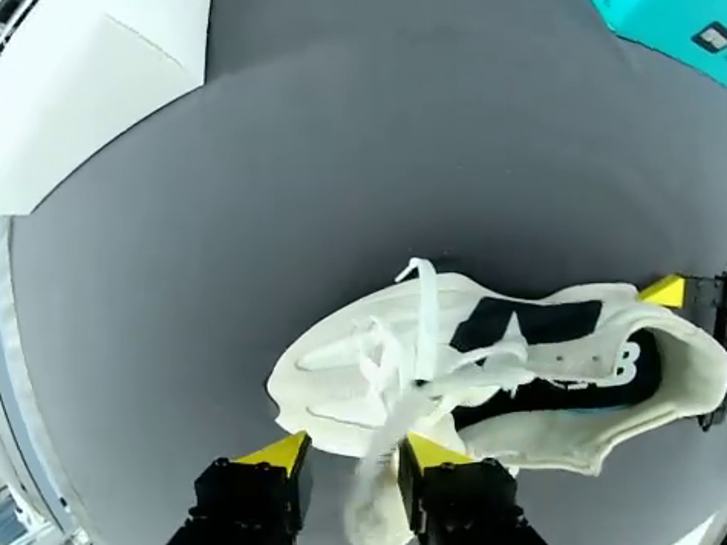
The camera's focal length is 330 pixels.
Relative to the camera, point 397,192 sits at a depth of 8.5 in.
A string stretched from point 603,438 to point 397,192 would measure 8.0 in.
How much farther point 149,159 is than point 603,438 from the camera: 4.6 in.
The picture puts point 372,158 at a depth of 8.6 in.
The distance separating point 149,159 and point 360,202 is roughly 8.2 in.
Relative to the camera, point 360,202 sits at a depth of 8.7 in.
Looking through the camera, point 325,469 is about 9.1 in away.
